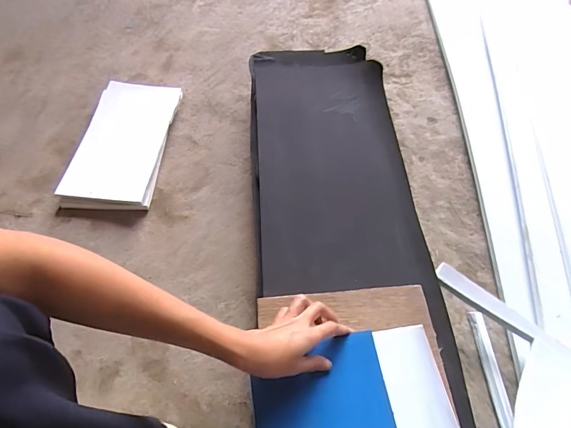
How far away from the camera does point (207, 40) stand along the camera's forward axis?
0.924 metres

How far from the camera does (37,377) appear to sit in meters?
0.228

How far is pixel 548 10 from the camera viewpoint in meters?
0.924

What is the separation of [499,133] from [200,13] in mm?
770

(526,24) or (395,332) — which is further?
(526,24)

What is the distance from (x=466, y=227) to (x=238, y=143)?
0.449 metres

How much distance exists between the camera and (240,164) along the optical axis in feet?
2.396

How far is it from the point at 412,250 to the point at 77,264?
1.427 feet

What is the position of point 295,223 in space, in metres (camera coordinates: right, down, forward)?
(0.016, 0.015, 0.607)

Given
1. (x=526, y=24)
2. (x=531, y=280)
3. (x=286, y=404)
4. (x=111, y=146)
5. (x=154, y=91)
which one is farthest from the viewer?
(x=526, y=24)

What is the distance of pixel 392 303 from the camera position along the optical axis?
1.690 ft

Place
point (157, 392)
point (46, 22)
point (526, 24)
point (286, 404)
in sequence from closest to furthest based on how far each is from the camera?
point (286, 404) → point (157, 392) → point (526, 24) → point (46, 22)

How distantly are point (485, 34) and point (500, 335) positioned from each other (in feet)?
2.333

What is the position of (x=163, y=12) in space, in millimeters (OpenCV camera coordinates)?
(-308, -510, 970)

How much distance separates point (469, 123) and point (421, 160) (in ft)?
0.505

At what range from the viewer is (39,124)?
0.761 m

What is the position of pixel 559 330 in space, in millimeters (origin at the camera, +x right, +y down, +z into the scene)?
(382, 163, 535)

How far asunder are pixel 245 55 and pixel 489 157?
571mm

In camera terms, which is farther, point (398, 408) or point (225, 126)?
point (225, 126)

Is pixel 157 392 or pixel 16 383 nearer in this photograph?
pixel 16 383

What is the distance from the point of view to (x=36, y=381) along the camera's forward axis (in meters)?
0.226

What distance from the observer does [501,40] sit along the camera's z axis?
894 millimetres

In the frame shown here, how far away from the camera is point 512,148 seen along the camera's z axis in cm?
72.8
